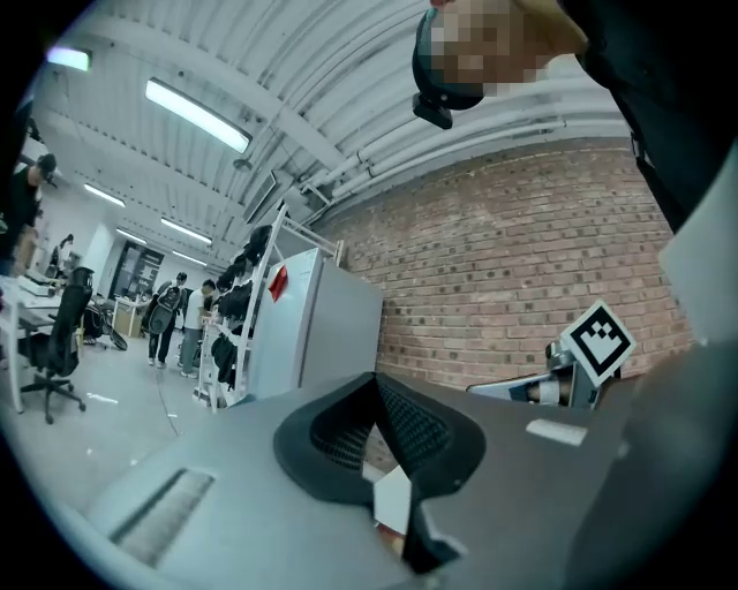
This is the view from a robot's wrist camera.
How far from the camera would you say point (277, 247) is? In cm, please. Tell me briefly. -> 104.5 cm or so.
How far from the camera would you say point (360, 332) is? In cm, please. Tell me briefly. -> 87.5 cm or so.
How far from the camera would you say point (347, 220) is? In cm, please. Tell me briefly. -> 172.7 cm or so.
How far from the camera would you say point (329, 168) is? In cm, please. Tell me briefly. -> 147.0 cm or so.
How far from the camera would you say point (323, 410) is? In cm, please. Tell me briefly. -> 6.5 cm or so.
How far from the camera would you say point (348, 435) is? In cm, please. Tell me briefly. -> 7.7 cm or so.
